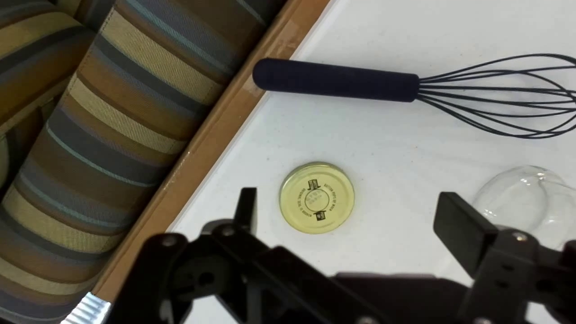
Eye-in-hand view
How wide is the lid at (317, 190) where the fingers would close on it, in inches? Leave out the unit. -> 2.5
